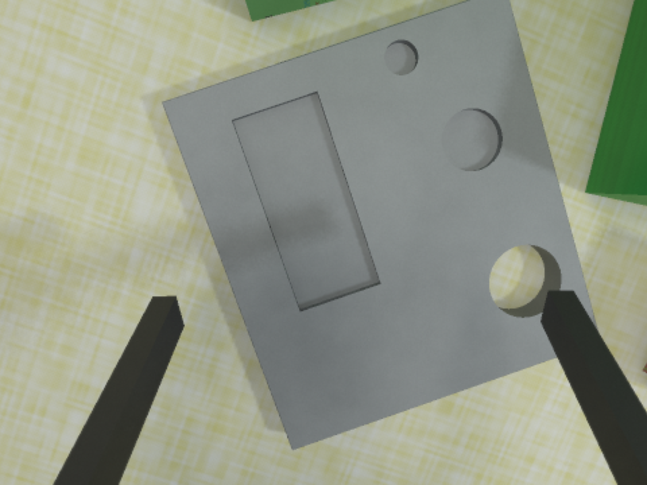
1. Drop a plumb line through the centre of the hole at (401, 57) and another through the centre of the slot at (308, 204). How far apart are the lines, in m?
0.064
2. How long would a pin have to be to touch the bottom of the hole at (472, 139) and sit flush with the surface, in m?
0.004
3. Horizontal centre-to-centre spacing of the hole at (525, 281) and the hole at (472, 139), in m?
0.060
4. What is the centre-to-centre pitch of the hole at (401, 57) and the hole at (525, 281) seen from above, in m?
0.099
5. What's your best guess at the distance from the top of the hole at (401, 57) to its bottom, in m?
0.005
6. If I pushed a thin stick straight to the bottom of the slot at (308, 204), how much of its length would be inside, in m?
0.004
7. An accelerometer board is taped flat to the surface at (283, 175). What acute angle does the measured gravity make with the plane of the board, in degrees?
90
